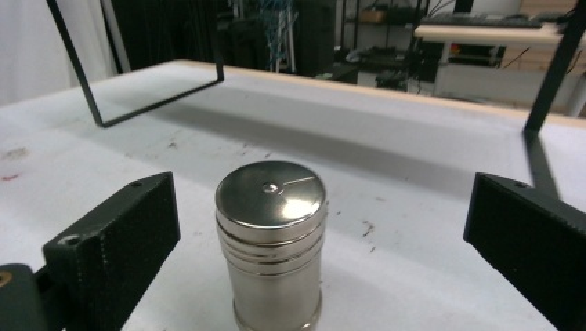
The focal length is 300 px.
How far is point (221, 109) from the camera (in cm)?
39.3
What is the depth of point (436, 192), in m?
0.235
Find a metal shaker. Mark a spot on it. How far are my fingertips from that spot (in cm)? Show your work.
Where the fingertips would meet: at (316, 187), depth ≈ 11.2 cm
Metal shaker: at (271, 193), depth ≈ 10.7 cm
Forward = object depth − fingertip depth = 10.7 − 11.2 = -0.5 cm
Right of the fingertips ≈ -1.6 cm
Down from the fingertips ≈ 0.2 cm
Distance = √(forward² + right² + down²) = √((-0.5)² + (-1.6)² + 0.2²) = 1.7 cm
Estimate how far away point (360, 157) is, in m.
0.282
